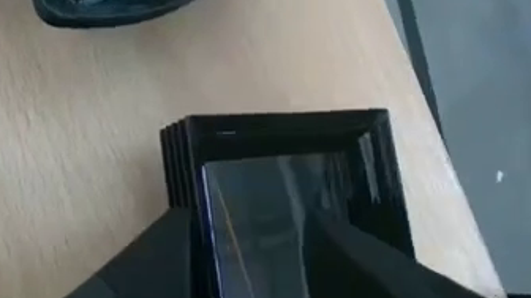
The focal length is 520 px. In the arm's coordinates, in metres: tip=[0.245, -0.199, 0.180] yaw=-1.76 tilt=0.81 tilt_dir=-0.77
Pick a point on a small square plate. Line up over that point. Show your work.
Small square plate: at (286, 238)
Spot straight below the gripper: (227, 239)
Gap right in the picture ≈ 0.016 m
Gap up in the picture ≈ 0.001 m
Picture right, in the arm's axes = (cos(yaw), sin(yaw)) = (cos(-1.76), sin(-1.76)) = (-0.188, -0.982)
Picture up, in the arm's axes = (-sin(yaw), cos(yaw)) = (0.982, -0.188)
Move = gap right × picture right + gap up × picture up = 0.016 × (-0.188, -0.982) + 0.001 × (0.982, -0.188) = (-0.002, -0.016) m
Target = tip + move = (0.245, -0.199) + (-0.002, -0.016) = (0.243, -0.215) m
Length of the move = √((-0.002)² + (-0.016)²) = 0.016 m
Lined up before the move (within 0.02 m)? 0.016 < 0.02, so yes
